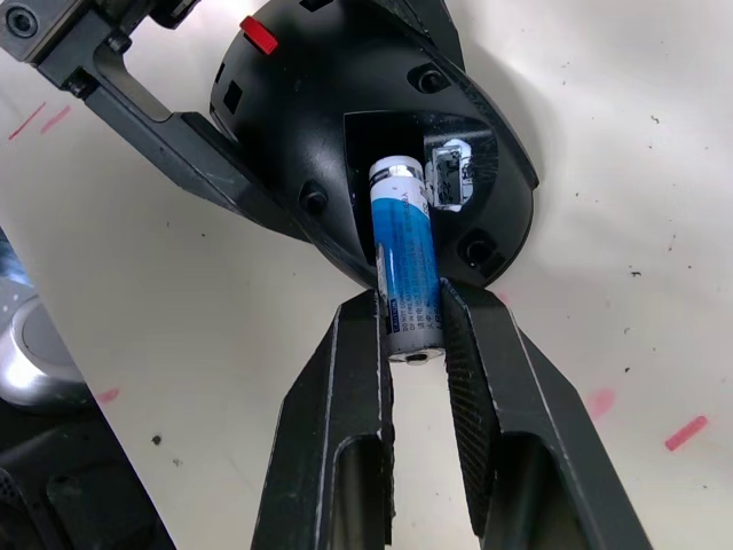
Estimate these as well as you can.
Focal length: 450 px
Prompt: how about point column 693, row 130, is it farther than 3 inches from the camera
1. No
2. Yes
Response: 2

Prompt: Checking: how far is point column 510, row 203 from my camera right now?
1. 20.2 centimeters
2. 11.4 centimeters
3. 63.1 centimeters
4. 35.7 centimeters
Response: 2

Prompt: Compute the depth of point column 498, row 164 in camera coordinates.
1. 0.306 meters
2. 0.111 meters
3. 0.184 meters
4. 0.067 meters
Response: 2

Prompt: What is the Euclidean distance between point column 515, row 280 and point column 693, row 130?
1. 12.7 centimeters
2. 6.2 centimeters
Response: 2

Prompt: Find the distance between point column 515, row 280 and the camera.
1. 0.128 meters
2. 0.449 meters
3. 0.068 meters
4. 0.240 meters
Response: 1

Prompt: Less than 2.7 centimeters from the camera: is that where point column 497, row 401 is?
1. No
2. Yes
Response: 1

